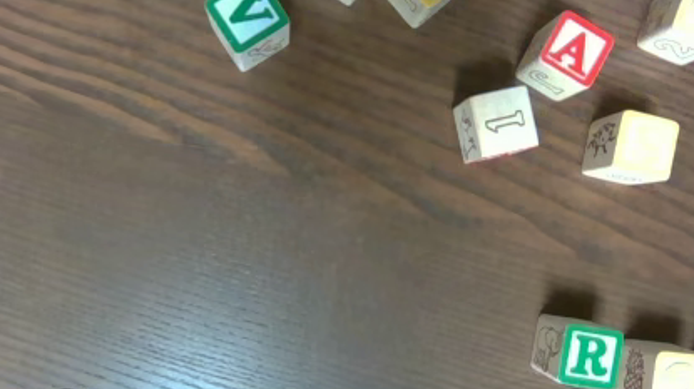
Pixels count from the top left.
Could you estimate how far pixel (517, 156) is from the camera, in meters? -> Estimated at 0.300 meters.
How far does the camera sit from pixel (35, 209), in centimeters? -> That's 27.0 centimeters.
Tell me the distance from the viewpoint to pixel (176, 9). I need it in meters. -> Somewhere near 0.285 meters.
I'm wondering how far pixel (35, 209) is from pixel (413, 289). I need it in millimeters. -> approx 201 millimeters
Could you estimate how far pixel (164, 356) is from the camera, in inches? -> Maybe 10.8 inches.
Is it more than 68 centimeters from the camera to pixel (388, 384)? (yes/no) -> no
